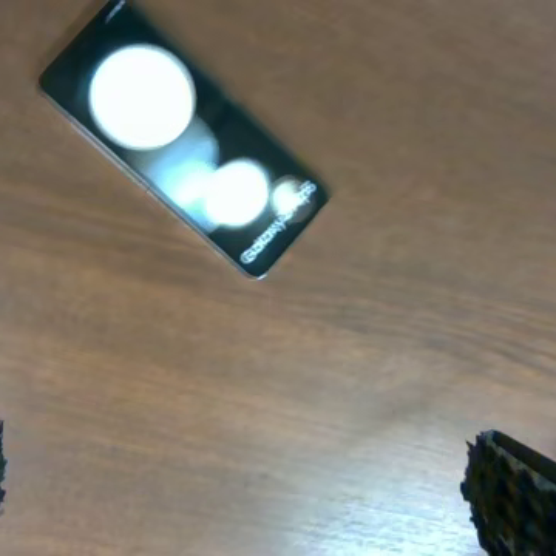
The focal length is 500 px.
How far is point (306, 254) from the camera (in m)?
0.304
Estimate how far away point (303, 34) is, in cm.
29.6
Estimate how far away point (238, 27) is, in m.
0.291
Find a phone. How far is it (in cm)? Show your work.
Location: (145, 105)
Edge pixels: (75, 39), (292, 241)
Size in the image = √((292 - 75)² + (241 - 39)²) = 296 px
True size ≈ 16.4 cm
Depth = focal length · true size / size in the image = 500 · 16.4 / 296 = 27.7 cm
